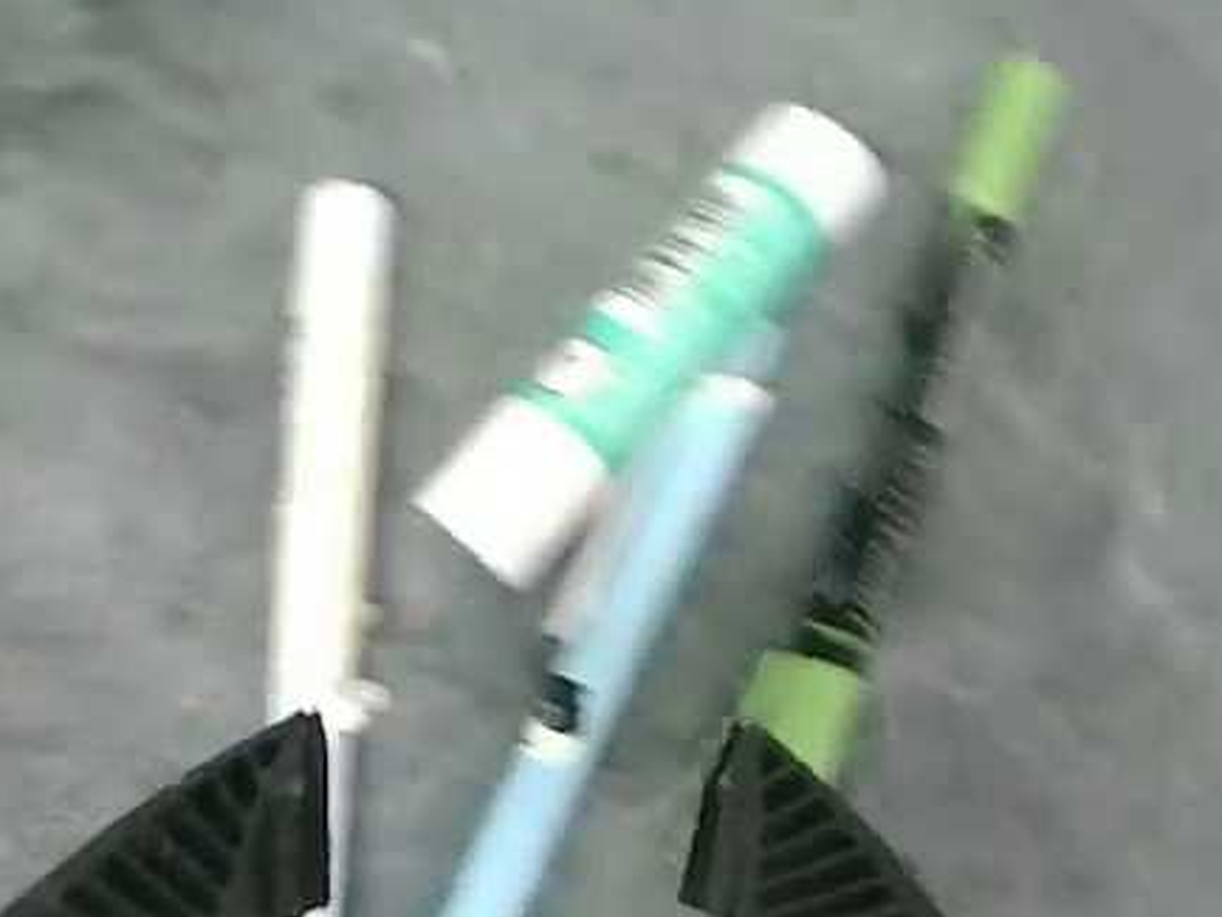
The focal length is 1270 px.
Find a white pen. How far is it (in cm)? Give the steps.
Position in the image: (340, 260)
Edge pixels: (271, 653), (359, 657)
Apparent span = √((359 − 271)² + (657 − 653)²) = 88 px
Actual span ≈ 1.3 cm
Depth = focal length × actual span / apparent span = 1270 × 1.3 / 88 = 18.8 cm
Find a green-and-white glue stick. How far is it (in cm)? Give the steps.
Position in the image: (797, 179)
Edge pixels: (466, 546), (845, 131)
Apparent span = √((845 − 466)² + (546 − 131)²) = 562 px
Actual span ≈ 8.2 cm
Depth = focal length × actual span / apparent span = 1270 × 8.2 / 562 = 18.5 cm
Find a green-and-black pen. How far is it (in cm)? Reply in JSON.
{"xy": [805, 698], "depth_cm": 19.8}
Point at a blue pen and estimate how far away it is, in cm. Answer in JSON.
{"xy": [622, 593], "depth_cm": 19.7}
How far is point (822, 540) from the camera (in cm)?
20.5
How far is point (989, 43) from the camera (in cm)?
20.4
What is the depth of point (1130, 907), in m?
0.214
